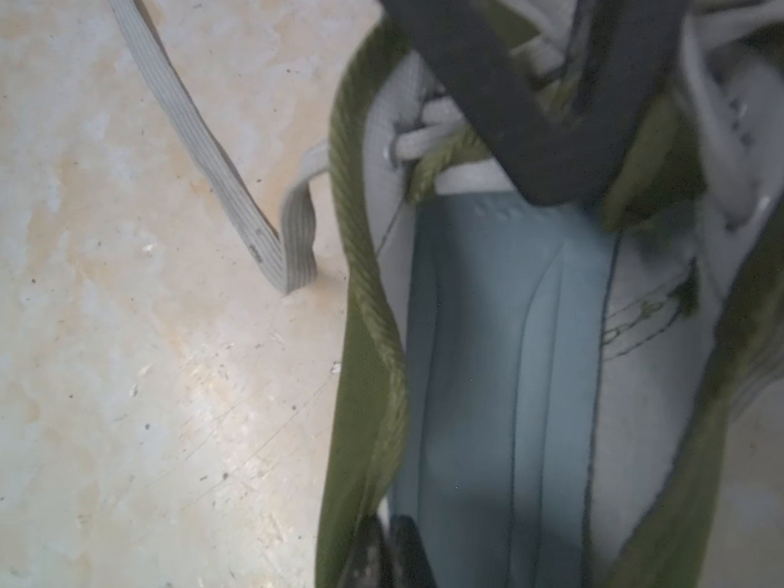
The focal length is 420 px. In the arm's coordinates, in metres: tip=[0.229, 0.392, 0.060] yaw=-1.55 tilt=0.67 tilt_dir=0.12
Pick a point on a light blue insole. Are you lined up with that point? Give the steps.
Light blue insole: at (516, 484)
Going straight down, the gripper lands at: (392, 524)
Error right in the image: about 0.037 m
Error up in the image: about -0.001 m
Image right, in the arm's axes = (cos(yaw), sin(yaw)) = (cos(-1.55), sin(-1.55)) = (0.021, -1.000)
Image up, in the arm's axes = (-sin(yaw), cos(yaw)) = (1.000, 0.021)
Move = error right * image right + error up * image up = 0.037 * (0.021, -1.000) + (-0.001) * (1.000, 0.021) = (0.000, -0.037) m
Target = tip + move = (0.229, 0.392) + (0.000, -0.037) = (0.229, 0.355) m
Distance to move = sqrt(0.000^2 + (-0.037)^2) = 0.037 m
Lined up (within 0.02 m)? 0.037 >= 0.02, so no
